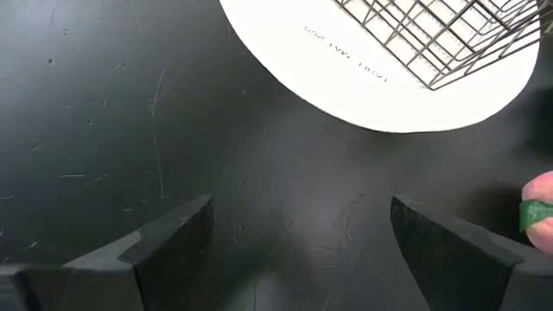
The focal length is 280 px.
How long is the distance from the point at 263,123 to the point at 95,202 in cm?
13.4

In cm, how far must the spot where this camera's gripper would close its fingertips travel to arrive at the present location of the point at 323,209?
11.4

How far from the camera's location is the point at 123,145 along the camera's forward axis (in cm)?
20.4

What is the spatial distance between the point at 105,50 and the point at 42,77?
0.158 ft

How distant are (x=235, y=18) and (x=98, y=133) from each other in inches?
5.83

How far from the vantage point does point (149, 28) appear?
0.761 feet

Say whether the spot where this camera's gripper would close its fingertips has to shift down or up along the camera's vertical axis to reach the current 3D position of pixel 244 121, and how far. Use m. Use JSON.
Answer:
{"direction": "up", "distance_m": 0.049}

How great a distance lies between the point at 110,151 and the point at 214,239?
99 mm

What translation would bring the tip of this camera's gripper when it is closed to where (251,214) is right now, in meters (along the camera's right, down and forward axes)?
(-0.031, 0.023, 0.098)

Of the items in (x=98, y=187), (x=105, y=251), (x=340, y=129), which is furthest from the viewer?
(x=340, y=129)

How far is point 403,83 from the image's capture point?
261 millimetres

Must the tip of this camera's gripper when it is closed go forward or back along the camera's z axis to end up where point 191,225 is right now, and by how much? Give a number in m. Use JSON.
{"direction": "back", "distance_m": 0.027}

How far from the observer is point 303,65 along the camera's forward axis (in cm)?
24.7

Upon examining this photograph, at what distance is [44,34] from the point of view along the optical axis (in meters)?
0.21

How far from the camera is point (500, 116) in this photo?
27.4cm

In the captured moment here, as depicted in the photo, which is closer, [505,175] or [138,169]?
[138,169]

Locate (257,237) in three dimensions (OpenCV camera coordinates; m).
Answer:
(-0.016, 0.058, 0.204)

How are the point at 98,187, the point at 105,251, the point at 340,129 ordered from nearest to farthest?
1. the point at 105,251
2. the point at 98,187
3. the point at 340,129

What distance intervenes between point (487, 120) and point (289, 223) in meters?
0.22

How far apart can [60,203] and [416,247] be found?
0.22 m

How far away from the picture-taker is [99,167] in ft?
0.65

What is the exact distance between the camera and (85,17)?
22.4 centimetres

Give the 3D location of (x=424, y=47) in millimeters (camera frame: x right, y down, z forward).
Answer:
(133, -102, 254)

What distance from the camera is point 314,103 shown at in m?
0.24

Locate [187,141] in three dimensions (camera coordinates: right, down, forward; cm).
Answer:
(-7.0, -1.3, 21.3)

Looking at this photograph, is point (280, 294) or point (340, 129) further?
point (340, 129)

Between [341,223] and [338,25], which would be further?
[338,25]
